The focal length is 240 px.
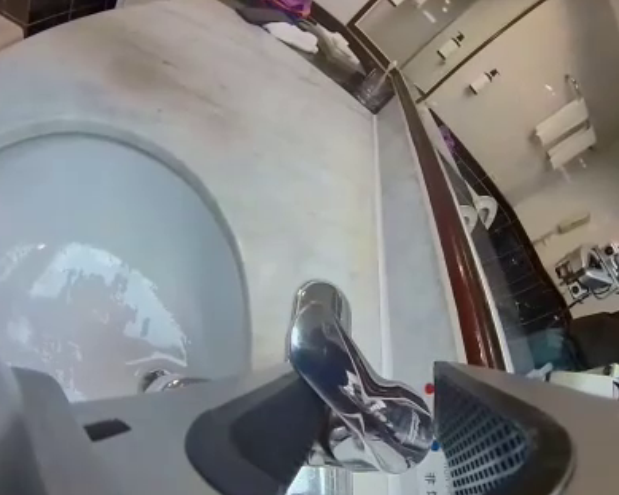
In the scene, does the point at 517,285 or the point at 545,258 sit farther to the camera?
the point at 517,285

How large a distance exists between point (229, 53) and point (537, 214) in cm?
187.7

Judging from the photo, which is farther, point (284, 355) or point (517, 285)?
point (517, 285)

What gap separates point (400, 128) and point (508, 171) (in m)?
1.277

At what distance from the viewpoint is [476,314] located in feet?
0.561

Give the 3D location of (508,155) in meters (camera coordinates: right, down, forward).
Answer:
(1.183, -0.583, 1.073)

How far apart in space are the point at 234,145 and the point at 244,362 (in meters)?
0.244

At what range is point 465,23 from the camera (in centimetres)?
69.4

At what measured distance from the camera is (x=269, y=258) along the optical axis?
250mm

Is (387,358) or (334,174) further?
(334,174)

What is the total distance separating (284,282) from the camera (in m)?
0.245

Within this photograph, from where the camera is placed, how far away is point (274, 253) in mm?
256

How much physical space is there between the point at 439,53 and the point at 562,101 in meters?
0.762

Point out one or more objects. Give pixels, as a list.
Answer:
- basin (62, 258)

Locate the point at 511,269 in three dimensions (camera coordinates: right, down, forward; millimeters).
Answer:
(1367, 171, 1263)

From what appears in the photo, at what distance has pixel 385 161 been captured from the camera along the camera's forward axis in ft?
1.519

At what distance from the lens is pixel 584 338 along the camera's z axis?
0.347 m

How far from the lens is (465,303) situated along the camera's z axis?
0.184 meters
